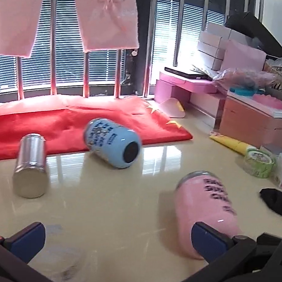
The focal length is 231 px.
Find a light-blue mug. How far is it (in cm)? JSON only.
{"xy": [112, 143], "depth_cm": 44.7}
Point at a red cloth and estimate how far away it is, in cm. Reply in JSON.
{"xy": [65, 125], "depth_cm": 63.4}
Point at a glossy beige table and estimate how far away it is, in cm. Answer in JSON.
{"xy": [114, 198], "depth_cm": 40.1}
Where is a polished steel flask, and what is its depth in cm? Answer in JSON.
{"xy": [30, 166], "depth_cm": 36.6}
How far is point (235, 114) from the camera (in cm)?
60.6
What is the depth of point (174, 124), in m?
0.673
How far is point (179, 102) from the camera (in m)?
0.830
